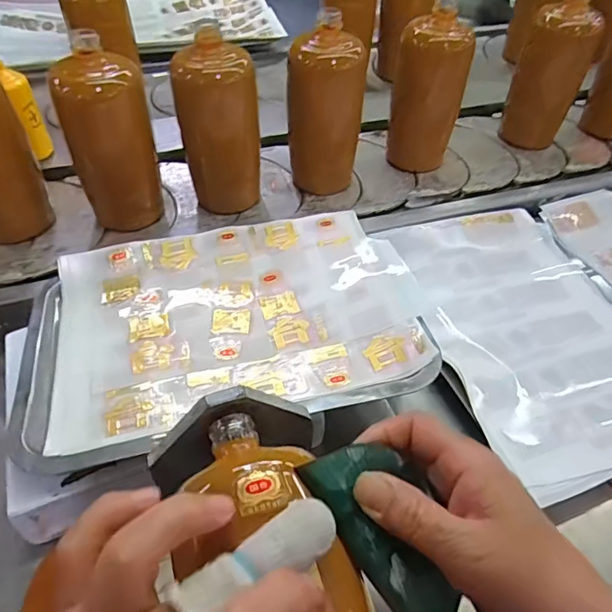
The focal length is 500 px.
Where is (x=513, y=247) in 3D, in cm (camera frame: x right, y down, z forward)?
(23.1, -6.5, 54.9)

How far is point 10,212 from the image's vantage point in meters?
0.51

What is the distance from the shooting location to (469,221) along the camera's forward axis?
559mm

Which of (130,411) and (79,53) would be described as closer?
(130,411)

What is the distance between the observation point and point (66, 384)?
1.206 feet

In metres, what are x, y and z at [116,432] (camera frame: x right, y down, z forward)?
(-0.129, 0.086, 0.340)

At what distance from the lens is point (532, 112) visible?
651 mm

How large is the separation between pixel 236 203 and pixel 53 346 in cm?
25.8

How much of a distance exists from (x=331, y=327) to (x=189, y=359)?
0.379 feet

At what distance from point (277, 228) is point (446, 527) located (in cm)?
32.6

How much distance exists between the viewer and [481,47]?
0.93 m

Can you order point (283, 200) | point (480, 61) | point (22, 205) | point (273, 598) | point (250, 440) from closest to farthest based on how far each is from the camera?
point (273, 598) → point (250, 440) → point (22, 205) → point (283, 200) → point (480, 61)

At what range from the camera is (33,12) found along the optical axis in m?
0.94

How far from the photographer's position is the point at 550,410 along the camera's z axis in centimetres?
40.7

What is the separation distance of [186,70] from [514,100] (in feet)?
1.46

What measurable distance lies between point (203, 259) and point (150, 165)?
144 mm

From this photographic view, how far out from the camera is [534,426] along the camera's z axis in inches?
15.44

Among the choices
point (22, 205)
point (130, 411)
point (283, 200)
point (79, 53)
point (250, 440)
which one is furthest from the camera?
point (283, 200)

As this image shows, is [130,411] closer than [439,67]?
Yes

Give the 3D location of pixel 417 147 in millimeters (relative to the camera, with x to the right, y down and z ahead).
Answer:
(140, -199, 619)

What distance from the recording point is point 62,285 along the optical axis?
42.9 centimetres

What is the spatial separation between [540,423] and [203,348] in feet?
0.90
